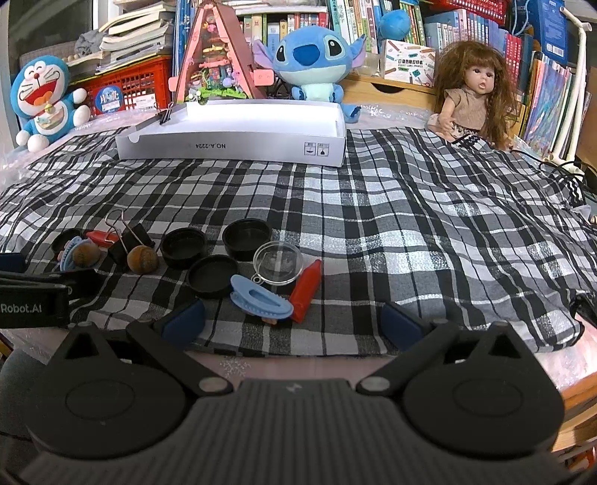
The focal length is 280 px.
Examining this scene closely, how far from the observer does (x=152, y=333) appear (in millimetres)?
75

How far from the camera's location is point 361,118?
495 mm

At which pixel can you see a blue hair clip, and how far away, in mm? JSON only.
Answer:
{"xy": [261, 300], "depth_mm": 147}

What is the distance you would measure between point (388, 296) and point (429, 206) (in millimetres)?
119

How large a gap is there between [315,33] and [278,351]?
0.492m

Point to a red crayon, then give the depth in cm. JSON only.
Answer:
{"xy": [306, 291], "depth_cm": 15.7}

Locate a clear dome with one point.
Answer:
(277, 262)

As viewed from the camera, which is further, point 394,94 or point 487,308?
point 394,94

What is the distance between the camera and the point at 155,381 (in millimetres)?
52

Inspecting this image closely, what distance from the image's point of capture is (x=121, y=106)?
0.553m

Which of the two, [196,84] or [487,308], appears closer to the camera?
[487,308]

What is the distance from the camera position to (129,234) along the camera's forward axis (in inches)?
6.96

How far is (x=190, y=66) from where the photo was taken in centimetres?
43.3

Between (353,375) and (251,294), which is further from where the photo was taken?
(251,294)

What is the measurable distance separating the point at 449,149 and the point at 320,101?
9.56 inches

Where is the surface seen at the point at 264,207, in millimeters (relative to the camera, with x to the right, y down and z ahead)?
(-26, -25, 228)

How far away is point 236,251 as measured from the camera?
6.90 inches

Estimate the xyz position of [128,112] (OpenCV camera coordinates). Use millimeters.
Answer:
(-404, -304, 535)

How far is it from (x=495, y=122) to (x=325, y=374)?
1.842 ft

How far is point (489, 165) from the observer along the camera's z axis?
0.347 metres
